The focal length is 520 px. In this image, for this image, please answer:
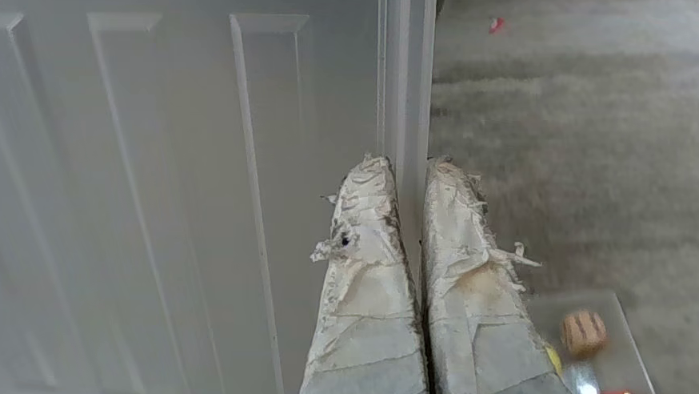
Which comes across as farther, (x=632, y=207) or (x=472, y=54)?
(x=472, y=54)

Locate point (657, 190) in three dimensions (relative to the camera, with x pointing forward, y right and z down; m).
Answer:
(0.885, 0.539, -0.011)

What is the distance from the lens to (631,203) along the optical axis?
0.87 metres

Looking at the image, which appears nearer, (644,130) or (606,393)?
(606,393)

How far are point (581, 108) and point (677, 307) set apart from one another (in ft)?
1.44

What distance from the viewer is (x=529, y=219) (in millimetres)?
862

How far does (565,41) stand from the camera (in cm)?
116.5

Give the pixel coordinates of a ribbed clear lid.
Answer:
(113, 179)

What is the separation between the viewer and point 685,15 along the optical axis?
120.2cm

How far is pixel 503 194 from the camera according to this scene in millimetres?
898

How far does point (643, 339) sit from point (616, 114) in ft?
1.57

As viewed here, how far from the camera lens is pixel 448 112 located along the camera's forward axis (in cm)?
103.8

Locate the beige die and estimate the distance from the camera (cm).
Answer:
[583,332], 67.8 cm

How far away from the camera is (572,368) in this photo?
0.69 meters

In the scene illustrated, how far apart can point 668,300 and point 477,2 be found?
85.0 centimetres

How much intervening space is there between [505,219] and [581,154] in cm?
22.0

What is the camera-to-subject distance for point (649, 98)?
3.383ft

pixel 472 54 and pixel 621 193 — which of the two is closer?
pixel 621 193

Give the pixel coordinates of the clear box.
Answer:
[621, 331]

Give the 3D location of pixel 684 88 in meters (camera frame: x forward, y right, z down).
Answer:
(1.043, 0.691, -0.223)
